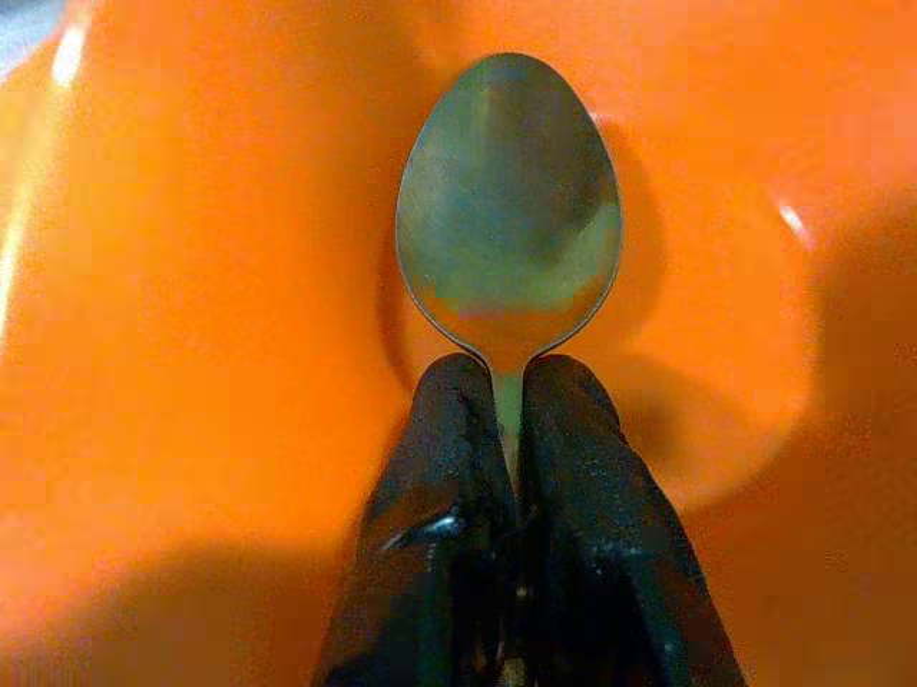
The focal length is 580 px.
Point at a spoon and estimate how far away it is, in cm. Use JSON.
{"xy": [507, 235], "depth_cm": 11.0}
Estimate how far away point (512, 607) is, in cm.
6.5
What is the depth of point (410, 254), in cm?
10.8
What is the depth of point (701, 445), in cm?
12.6
